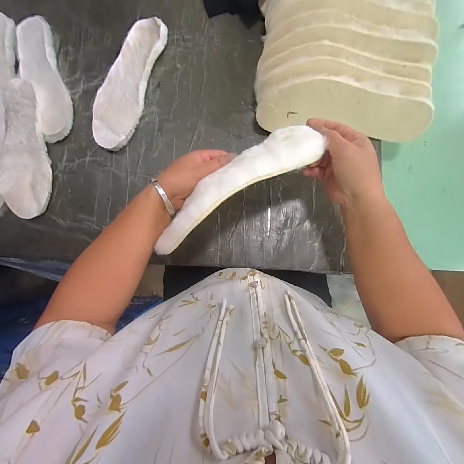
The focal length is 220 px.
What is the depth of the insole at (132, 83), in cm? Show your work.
Edge pixels: (151, 17), (105, 149)
Real size ≈ 29.3 cm
Size in the image = √((151 - 105)² + (149 - 17)²) = 140 px
Depth = focal length × real size / size in the image = 220 × 29.3 / 140 = 46.0 cm
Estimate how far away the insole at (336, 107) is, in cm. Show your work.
Edge pixels: (257, 104), (431, 120)
Real size ≈ 30.1 cm
Size in the image = √((431 - 257)² + (120 - 104)²) = 175 px
Depth = focal length × real size / size in the image = 220 × 30.1 / 175 = 37.8 cm
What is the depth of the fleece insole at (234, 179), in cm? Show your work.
Edge pixels: (153, 247), (324, 139)
Real size ≈ 26.8 cm
Size in the image = √((324 - 153)² + (247 - 139)²) = 202 px
Depth = focal length × real size / size in the image = 220 × 26.8 / 202 = 29.2 cm
